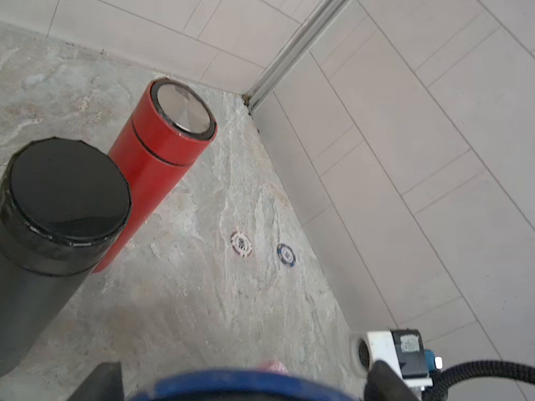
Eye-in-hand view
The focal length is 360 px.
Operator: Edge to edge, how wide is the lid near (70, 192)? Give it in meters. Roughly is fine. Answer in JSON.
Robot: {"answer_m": 0.06}
